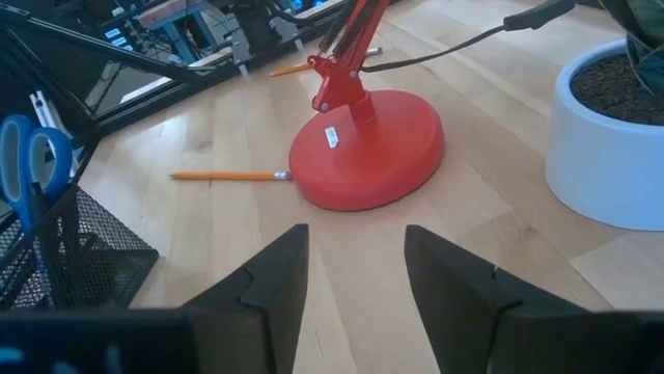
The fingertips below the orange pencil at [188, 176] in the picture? Yes.
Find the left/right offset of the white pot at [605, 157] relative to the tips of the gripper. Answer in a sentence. The lateral shift required before the jaws line up with the white pot at [605, 157] is 5.3 inches right.
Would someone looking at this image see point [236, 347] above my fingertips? No.
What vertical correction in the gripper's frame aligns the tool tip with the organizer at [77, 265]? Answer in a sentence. The up/down offset of the organizer at [77, 265] from the tool axis, in gripper coordinates, is 3.7 inches down.
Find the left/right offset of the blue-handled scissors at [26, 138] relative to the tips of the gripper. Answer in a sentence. The lateral shift required before the jaws line up with the blue-handled scissors at [26, 138] is 9.6 inches left.
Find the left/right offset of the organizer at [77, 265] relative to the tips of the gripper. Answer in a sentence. The lateral shift required before the jaws line up with the organizer at [77, 265] is 8.4 inches left.
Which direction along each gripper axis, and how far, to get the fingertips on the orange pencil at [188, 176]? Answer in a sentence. The TCP reaches the orange pencil at [188, 176] after a tool-frame translation of 7.2 inches left, 2.9 inches down and 11.4 inches forward.
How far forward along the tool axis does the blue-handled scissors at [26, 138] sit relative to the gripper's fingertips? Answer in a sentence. The forward distance from the fingertips along the gripper's axis to the blue-handled scissors at [26, 138] is 6.2 inches.
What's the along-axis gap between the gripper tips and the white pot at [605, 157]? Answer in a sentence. Counting only the direction the gripper points, the white pot at [605, 157] is ahead of the jaw tips by 3.1 inches.
